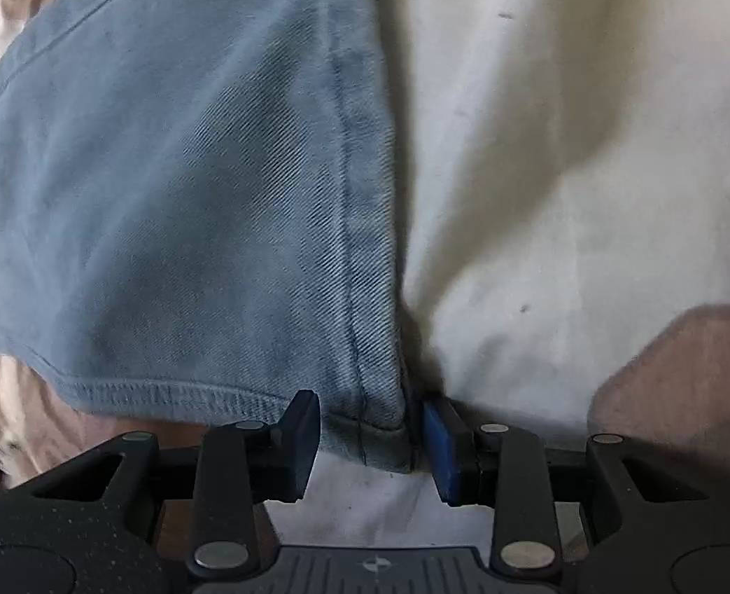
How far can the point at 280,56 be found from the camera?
0.124m

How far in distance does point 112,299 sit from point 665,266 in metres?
0.177

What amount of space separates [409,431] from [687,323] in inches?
2.84

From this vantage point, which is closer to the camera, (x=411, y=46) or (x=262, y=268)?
(x=411, y=46)

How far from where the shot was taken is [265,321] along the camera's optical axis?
0.489ft

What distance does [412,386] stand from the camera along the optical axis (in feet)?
0.433

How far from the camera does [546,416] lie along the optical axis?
11.6cm

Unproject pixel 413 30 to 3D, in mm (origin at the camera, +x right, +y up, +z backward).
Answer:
(11, 61, -108)

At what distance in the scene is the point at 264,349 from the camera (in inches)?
5.98

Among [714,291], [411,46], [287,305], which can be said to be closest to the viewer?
[714,291]

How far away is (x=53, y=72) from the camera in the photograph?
18.9 centimetres

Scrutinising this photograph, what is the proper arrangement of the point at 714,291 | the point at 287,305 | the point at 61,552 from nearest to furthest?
the point at 61,552 < the point at 714,291 < the point at 287,305

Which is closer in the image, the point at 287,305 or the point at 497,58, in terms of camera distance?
the point at 497,58

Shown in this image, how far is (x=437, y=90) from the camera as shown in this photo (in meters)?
0.109

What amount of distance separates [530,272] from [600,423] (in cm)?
3.8

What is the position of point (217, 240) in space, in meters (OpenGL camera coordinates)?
(-0.044, 0.017, -0.152)

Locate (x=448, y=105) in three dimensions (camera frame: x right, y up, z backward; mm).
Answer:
(18, 42, -108)

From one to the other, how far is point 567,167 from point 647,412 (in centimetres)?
5.5

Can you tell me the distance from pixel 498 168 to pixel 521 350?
0.041 m

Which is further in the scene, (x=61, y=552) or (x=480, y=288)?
(x=480, y=288)

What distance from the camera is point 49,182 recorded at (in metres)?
0.205

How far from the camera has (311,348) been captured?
14.2 cm

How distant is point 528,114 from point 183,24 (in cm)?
11.2
